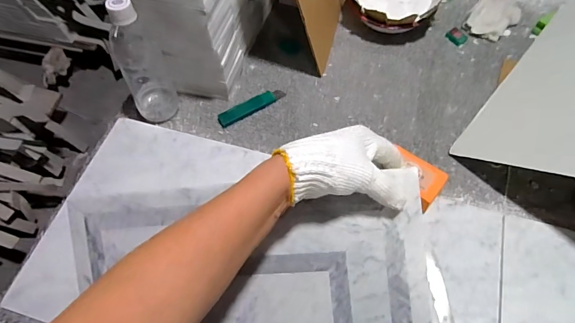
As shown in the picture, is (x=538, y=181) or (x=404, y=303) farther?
(x=538, y=181)

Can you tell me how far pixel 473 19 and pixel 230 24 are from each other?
47.7cm

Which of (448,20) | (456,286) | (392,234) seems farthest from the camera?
(448,20)

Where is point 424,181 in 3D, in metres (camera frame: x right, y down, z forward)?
(0.194, 0.028, 0.533)

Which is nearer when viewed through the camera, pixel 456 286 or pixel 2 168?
pixel 456 286

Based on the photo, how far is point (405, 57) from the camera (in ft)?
2.285

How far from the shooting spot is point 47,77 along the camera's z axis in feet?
5.322

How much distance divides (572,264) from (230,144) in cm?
51.4

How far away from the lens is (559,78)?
611 mm

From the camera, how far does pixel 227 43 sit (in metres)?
0.592

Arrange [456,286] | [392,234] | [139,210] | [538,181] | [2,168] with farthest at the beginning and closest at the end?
1. [2,168]
2. [538,181]
3. [456,286]
4. [139,210]
5. [392,234]

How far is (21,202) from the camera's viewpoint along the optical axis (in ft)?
4.319

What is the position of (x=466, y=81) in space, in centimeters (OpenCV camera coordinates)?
(32.2, -14.4, 67.0)

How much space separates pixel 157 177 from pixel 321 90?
308 millimetres

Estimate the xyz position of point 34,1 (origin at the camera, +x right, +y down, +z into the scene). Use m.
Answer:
(-0.970, -0.616, 1.489)

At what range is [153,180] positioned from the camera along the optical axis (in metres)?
0.578

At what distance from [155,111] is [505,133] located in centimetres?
56.8

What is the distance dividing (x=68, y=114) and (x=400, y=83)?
152.0 centimetres

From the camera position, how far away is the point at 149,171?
0.583 metres

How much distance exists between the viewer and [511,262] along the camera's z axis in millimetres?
505

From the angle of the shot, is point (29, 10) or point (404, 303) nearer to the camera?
point (404, 303)

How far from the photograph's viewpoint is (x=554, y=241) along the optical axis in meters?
0.516
